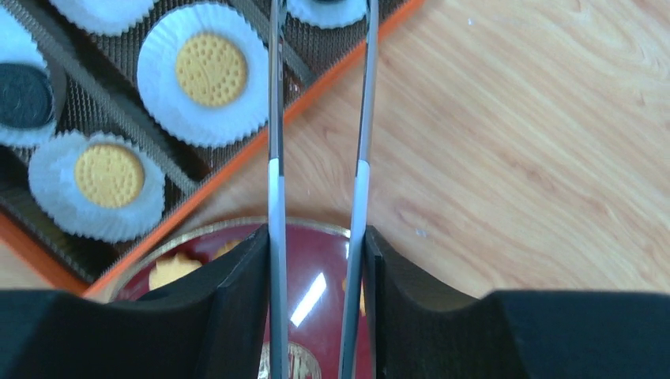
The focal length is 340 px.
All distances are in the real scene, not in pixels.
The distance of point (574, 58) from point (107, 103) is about 326 mm.
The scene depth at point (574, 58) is 252 mm.
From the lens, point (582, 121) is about 261 mm away.
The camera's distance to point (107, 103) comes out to 208 mm.
